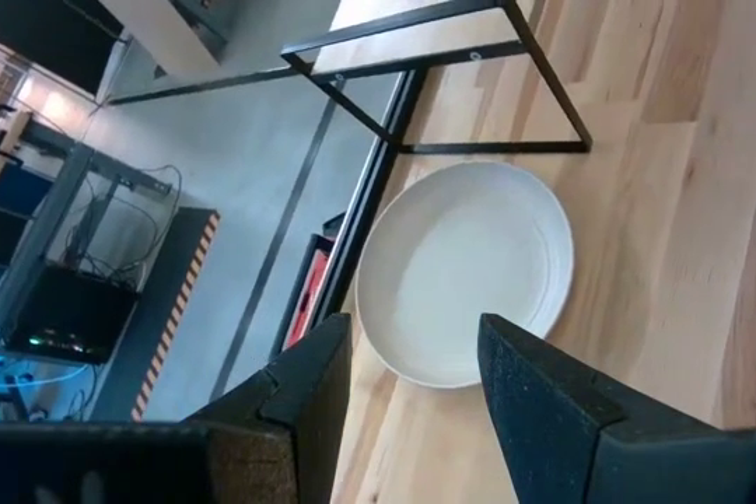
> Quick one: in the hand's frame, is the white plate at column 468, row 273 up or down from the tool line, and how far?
down: 3.8 in
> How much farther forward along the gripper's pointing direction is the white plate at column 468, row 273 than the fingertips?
10.8 in
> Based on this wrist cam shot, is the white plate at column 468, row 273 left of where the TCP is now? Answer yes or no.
no
